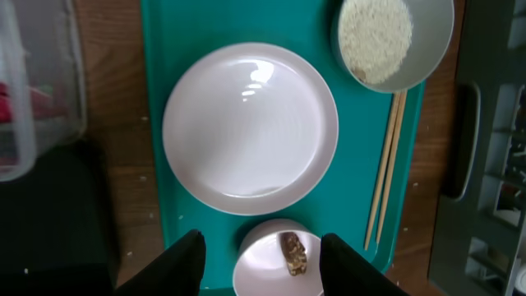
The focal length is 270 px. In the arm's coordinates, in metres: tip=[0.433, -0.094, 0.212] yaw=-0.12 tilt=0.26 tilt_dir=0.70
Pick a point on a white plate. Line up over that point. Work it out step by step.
White plate: at (251, 122)
Going straight down, the gripper lands at: (228, 130)
Error right in the picture ≈ 0.024 m
Error up in the picture ≈ 0.008 m
Picture right, in the arm's axes = (cos(yaw), sin(yaw)) = (cos(-0.12), sin(-0.12)) = (0.993, -0.120)
Picture up, in the arm's axes = (-sin(yaw), cos(yaw)) = (0.120, 0.993)
Move = error right × picture right + error up × picture up = 0.024 × (0.993, -0.120) + 0.008 × (0.120, 0.993) = (0.025, 0.005) m
New position = tip + move = (0.433, -0.094) + (0.025, 0.005) = (0.458, -0.089) m
Length of the move = √(0.025² + 0.005²) = 0.025 m
Lined up before moving (within 0.02 m)? 0.025 ≥ 0.02, so no
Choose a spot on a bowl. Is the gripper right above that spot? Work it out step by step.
Bowl: at (264, 279)
Going straight down, the gripper lands at: (228, 130)
Error right in the picture ≈ 0.041 m
Error up in the picture ≈ -0.195 m
Picture right, in the arm's axes = (cos(yaw), sin(yaw)) = (cos(-0.12), sin(-0.12)) = (0.993, -0.120)
Picture up, in the arm's axes = (-sin(yaw), cos(yaw)) = (0.120, 0.993)
Move = error right × picture right + error up × picture up = 0.041 × (0.993, -0.120) + (-0.195) × (0.120, 0.993) = (0.017, -0.199) m
New position = tip + move = (0.433, -0.094) + (0.017, -0.199) = (0.450, -0.293) m
Length of the move = √(0.017² + (-0.199)²) = 0.200 m
Lined up (within 0.02 m)? 0.200 ≥ 0.02, so no
